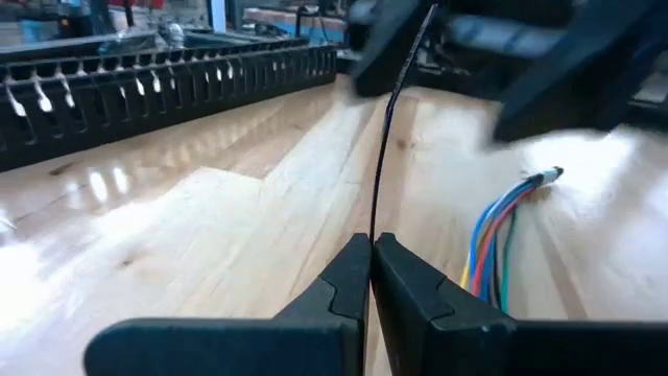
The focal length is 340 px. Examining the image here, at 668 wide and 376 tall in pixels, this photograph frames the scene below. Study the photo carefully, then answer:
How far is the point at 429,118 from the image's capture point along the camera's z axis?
359mm

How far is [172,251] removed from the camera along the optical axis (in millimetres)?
156

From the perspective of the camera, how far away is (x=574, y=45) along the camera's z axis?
12.2cm

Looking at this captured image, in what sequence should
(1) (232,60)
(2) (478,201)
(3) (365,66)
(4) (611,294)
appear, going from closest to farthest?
(3) (365,66) → (4) (611,294) → (2) (478,201) → (1) (232,60)

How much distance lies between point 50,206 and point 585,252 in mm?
290

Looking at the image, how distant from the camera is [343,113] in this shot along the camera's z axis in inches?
13.56

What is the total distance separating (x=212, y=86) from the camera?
0.961ft

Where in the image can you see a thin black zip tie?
[381,157]

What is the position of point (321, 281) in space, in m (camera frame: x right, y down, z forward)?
(-0.003, 0.019, 0.072)

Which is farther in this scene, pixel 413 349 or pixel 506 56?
pixel 506 56

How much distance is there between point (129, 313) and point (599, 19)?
8.02 inches

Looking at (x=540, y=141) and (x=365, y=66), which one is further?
(x=540, y=141)

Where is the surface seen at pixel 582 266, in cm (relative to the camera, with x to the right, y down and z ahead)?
(13.0, 4.0, 17.6)

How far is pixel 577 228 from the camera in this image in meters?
0.208

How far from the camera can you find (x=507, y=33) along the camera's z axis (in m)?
0.160

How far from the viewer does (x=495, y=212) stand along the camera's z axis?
0.687ft

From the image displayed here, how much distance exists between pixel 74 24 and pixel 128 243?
3992 mm

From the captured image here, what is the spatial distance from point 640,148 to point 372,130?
11.44 inches
